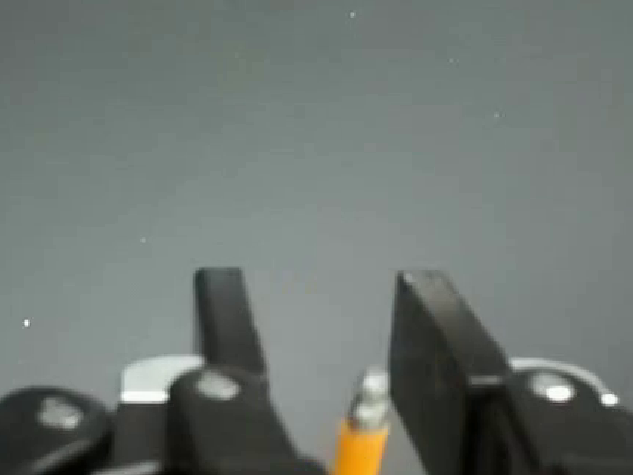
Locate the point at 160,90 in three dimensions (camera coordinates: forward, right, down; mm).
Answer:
(402, -59, -55)

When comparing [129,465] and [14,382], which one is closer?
[129,465]

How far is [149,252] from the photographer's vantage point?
14.19 inches

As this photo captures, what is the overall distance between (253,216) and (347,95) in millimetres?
81

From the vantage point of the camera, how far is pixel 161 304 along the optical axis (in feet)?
1.151

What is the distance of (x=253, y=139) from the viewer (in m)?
0.408

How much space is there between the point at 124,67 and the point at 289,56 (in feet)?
0.242

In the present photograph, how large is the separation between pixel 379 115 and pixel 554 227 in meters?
0.081

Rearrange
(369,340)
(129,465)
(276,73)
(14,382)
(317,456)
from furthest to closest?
(276,73), (369,340), (317,456), (14,382), (129,465)

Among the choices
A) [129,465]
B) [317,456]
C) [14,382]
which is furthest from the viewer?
[317,456]

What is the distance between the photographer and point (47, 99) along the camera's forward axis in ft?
1.236

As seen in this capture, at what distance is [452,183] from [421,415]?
27.9 centimetres

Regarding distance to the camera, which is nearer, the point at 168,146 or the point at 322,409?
the point at 322,409

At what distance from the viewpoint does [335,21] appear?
464 millimetres

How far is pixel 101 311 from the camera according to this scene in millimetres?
340

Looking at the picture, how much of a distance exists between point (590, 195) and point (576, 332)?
72mm

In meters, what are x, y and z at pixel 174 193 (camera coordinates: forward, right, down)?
(0.378, -0.050, -0.015)

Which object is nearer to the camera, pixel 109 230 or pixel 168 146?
pixel 109 230

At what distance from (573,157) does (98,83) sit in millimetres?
207

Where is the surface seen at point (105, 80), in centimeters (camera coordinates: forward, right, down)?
(39.3, -7.8, -5.8)

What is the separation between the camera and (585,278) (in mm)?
442

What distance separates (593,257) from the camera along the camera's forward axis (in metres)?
0.450

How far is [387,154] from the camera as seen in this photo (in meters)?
0.434
